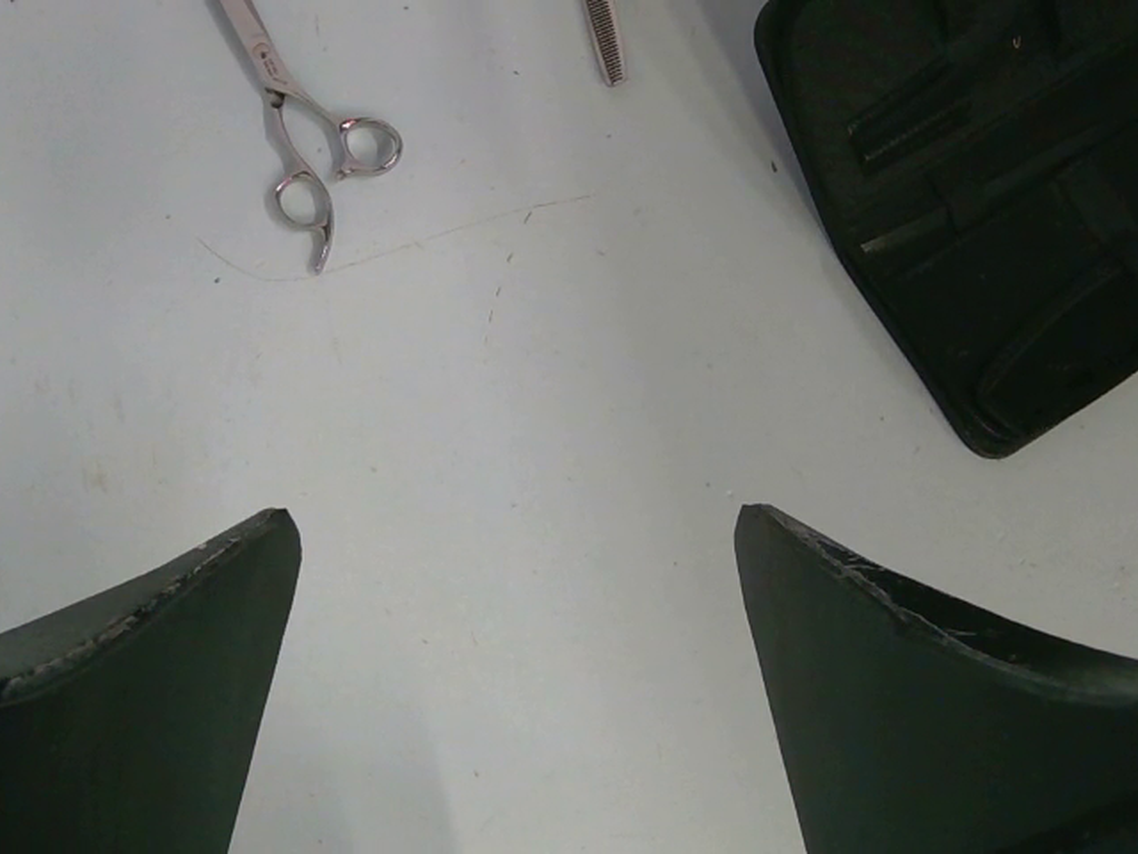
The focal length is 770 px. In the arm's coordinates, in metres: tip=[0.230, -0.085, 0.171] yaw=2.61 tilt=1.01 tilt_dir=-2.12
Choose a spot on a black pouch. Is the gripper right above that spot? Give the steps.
Black pouch: pixel (1033, 134)
Where the gripper would land: (508, 531)
Offset right in the image: about 0.230 m
Offset up in the image: about 0.170 m
Image right, in the arm's axes = (cos(yaw), sin(yaw)) = (cos(2.61), sin(2.61)) = (-0.862, 0.507)
Image up, in the arm's axes = (-sin(yaw), cos(yaw)) = (-0.507, -0.862)
Move = offset right * image right + offset up * image up = 0.230 * (-0.862, 0.507) + 0.170 * (-0.507, -0.862) = (-0.284, -0.030) m
Goal = tip + move = (0.230, -0.085) + (-0.284, -0.030) = (-0.054, -0.115) m
Distance to move = sqrt((-0.284)^2 + (-0.030)^2) = 0.286 m
Lined up (within 0.02 m)? 0.286 >= 0.02, so no
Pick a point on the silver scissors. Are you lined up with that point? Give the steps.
Silver scissors: pixel (269, 63)
Where the gripper would land: (508, 531)
Offset right in the image: about -0.102 m
Offset up in the image: about 0.200 m
Image right, in the arm's axes = (cos(yaw), sin(yaw)) = (cos(2.61), sin(2.61)) = (-0.862, 0.507)
Image up, in the arm's axes = (-sin(yaw), cos(yaw)) = (-0.507, -0.862)
Move = offset right * image right + offset up * image up = -0.102 * (-0.862, 0.507) + 0.200 * (-0.507, -0.862) = (-0.013, -0.224) m
Goal = tip + move = (0.230, -0.085) + (-0.013, -0.224) = (0.217, -0.309) m
Distance to move = sqrt((-0.013)^2 + (-0.224)^2) = 0.224 m
Lined up (within 0.02 m)? 0.224 >= 0.02, so no
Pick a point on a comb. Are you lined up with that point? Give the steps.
Comb: pixel (614, 57)
Where the gripper would land: (508, 531)
Offset right in the image: about 0.047 m
Offset up in the image: about 0.206 m
Image right, in the arm's axes = (cos(yaw), sin(yaw)) = (cos(2.61), sin(2.61)) = (-0.862, 0.507)
Image up, in the arm's axes = (-sin(yaw), cos(yaw)) = (-0.507, -0.862)
Move = offset right * image right + offset up * image up = 0.047 * (-0.862, 0.507) + 0.206 * (-0.507, -0.862) = (-0.145, -0.154) m
Goal = tip + move = (0.230, -0.085) + (-0.145, -0.154) = (0.085, -0.239) m
Distance to move = sqrt((-0.145)^2 + (-0.154)^2) = 0.212 m
Lined up (within 0.02 m)? 0.212 >= 0.02, so no
